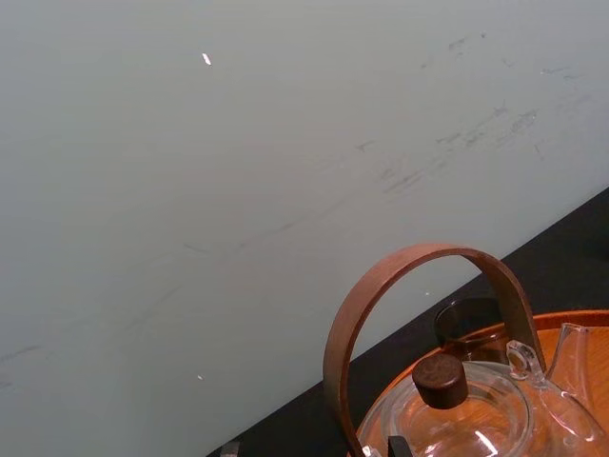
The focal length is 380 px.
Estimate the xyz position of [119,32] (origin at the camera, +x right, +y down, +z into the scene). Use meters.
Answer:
(-0.153, -0.159, 0.303)

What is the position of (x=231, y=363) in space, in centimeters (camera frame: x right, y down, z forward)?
(-7.8, 13.8, 38.7)

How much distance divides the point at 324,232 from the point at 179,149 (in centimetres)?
16.4

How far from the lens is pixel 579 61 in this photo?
47.0 centimetres

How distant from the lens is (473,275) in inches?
18.39

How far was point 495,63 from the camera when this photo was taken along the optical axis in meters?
0.43

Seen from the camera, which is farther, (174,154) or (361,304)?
(174,154)

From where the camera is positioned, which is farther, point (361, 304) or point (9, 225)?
point (9, 225)

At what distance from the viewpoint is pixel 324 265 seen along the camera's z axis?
0.40m

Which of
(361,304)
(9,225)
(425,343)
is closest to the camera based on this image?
(361,304)

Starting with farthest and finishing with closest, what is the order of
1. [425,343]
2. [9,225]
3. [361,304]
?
[425,343], [9,225], [361,304]

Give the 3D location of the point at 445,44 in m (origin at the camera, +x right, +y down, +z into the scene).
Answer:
(0.149, -0.199, 0.404)

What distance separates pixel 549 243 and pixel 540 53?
23.1 centimetres

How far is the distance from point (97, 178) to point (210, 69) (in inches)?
5.31

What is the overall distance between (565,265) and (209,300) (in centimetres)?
38.7

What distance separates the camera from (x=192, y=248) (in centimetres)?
35.3

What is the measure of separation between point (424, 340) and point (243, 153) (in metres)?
0.27

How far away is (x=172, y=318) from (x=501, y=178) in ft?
1.35

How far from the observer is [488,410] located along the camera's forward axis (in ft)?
0.57

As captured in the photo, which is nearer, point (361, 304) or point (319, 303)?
point (361, 304)

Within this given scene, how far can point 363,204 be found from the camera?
0.41m

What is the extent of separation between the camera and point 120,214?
32.9 cm

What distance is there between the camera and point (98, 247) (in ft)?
1.07
